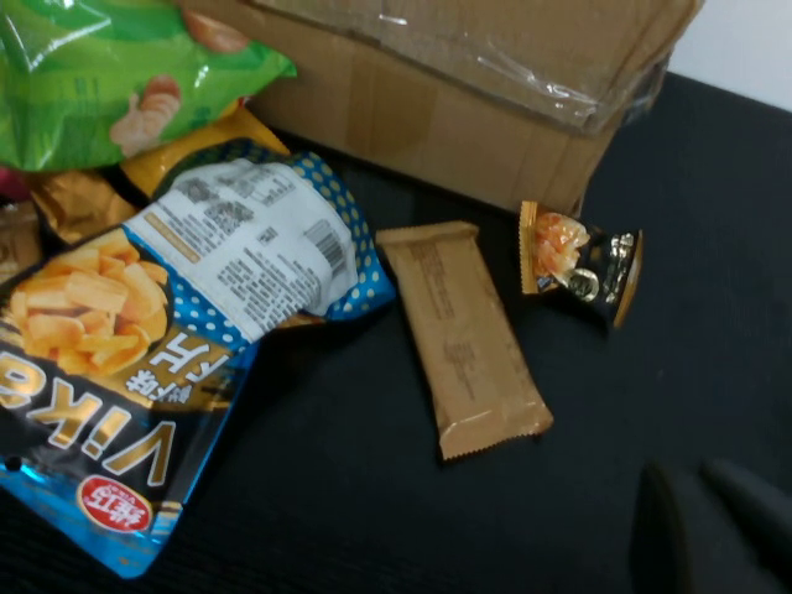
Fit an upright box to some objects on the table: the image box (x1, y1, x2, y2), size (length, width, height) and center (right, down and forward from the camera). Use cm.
- brown snack bar: [376, 222, 553, 459], [14.0, 6.1, 1.6], [3.5, 1.9, 42.9] cm

